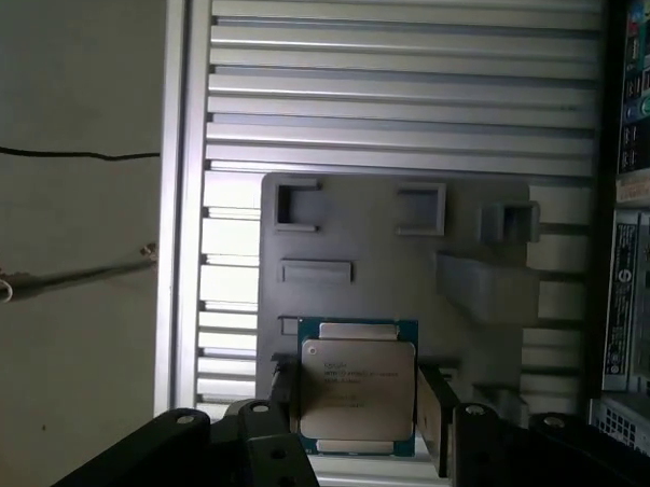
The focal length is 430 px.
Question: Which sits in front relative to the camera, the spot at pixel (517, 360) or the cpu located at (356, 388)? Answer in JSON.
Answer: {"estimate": "cpu located at (356, 388)"}

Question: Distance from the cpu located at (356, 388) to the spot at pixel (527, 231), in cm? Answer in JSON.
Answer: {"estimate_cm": 21.7}

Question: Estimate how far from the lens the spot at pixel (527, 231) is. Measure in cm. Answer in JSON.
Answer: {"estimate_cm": 31.4}

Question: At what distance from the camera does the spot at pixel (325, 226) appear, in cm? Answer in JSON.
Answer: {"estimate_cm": 34.9}

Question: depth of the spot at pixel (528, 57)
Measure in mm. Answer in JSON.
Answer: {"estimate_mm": 346}

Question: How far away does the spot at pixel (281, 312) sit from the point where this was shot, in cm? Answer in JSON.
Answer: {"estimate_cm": 35.0}

